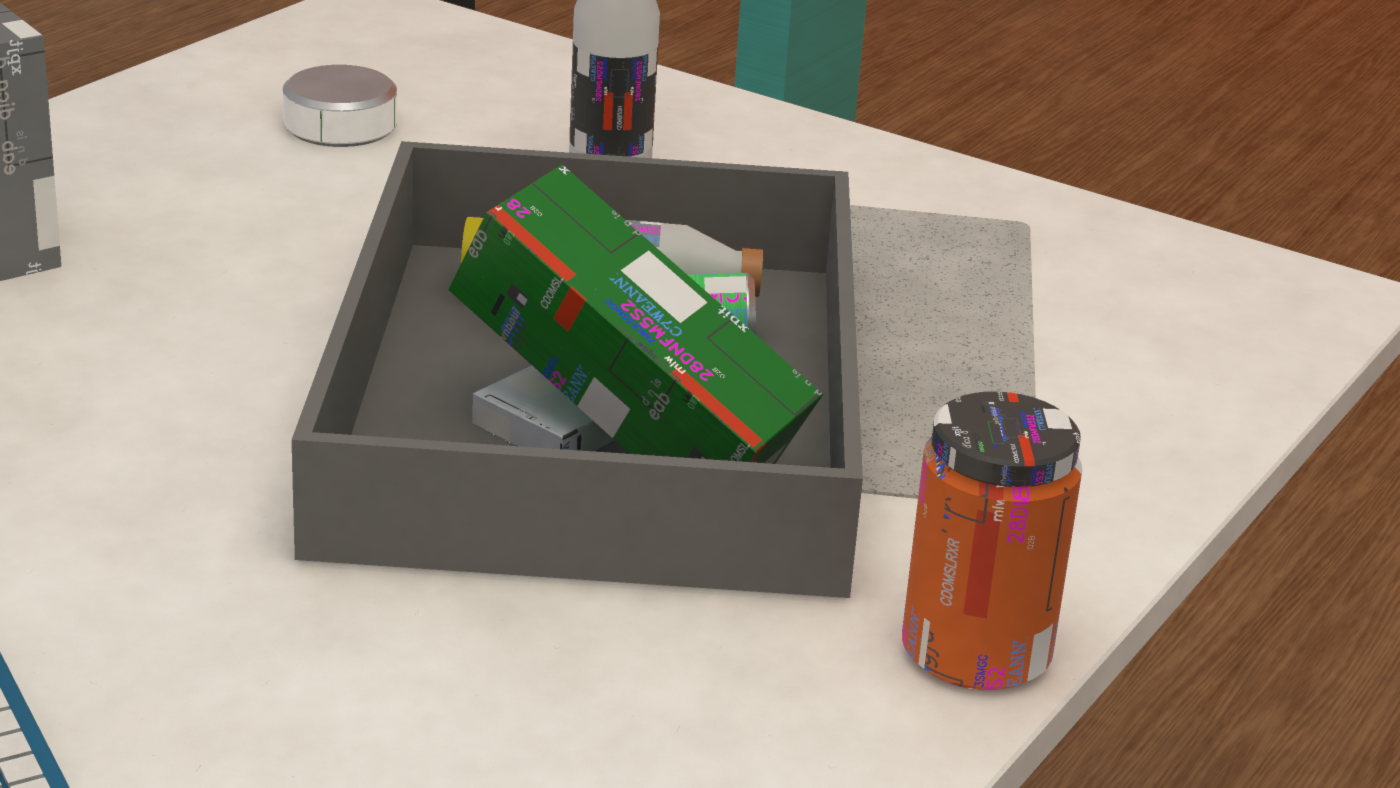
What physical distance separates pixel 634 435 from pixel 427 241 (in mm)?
347

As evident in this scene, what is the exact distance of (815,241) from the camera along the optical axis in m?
1.62

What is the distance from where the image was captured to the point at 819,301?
1596 mm

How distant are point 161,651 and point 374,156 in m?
0.64

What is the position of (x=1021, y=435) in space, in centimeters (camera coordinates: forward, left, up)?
(118.6, -15.9, -2.0)

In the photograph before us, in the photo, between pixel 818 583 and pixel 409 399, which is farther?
pixel 409 399

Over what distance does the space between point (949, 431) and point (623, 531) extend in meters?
0.20

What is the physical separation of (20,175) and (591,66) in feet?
1.29

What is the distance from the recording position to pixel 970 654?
1.21m

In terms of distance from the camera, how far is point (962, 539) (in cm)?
118.6

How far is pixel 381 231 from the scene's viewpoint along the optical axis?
4.871 feet

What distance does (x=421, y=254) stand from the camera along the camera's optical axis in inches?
63.90

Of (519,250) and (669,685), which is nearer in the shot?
(669,685)

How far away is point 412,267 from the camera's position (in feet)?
5.27

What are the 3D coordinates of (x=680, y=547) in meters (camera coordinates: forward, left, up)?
(1.282, 0.010, -0.082)

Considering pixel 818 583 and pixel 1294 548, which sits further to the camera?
pixel 1294 548

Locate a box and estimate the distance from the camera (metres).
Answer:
(627, 330), 1.317 metres

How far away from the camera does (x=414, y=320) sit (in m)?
1.54
